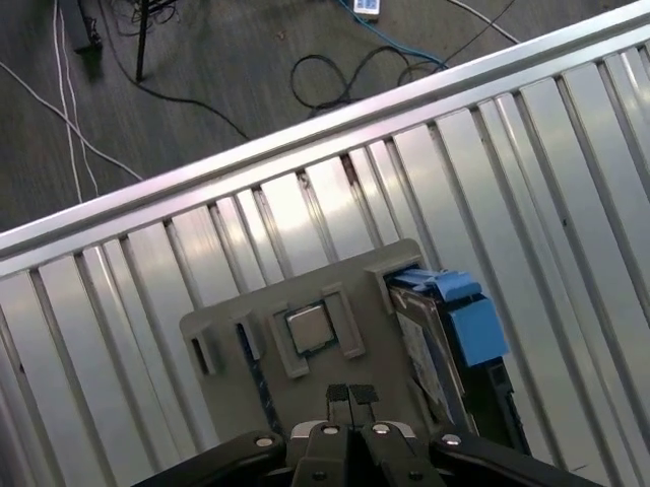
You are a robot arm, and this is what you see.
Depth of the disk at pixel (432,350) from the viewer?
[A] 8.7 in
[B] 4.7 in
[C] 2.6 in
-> A
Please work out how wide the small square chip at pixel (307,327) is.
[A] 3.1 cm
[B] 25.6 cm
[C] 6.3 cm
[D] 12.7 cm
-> A
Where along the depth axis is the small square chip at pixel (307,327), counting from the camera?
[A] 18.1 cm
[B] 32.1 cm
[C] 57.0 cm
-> B
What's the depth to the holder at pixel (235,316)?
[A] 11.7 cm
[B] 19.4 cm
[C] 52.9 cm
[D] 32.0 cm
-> D
